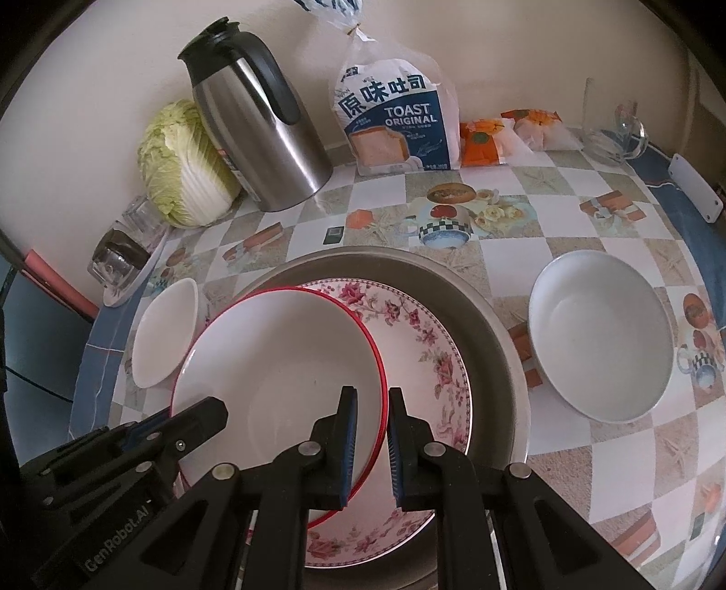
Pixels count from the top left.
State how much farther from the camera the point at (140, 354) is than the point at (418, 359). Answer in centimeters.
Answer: 6.0 cm
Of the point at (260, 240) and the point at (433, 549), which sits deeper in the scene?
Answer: The point at (260, 240)
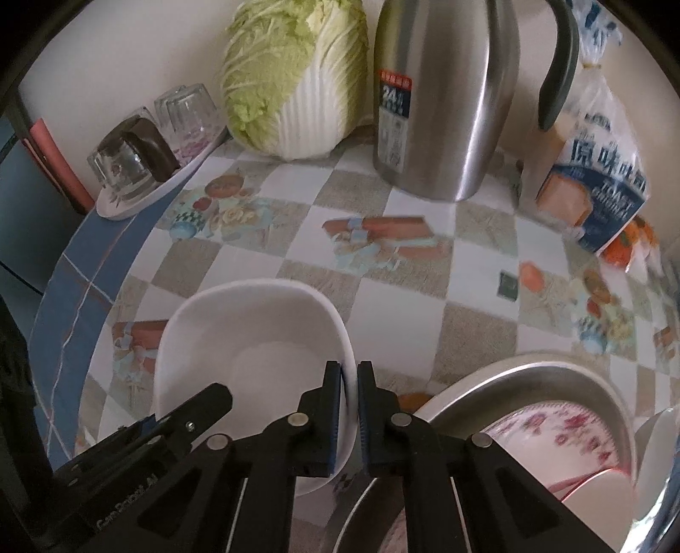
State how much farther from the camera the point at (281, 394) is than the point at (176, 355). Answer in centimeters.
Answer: 3.7 cm
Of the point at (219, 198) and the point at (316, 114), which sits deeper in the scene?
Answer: The point at (219, 198)
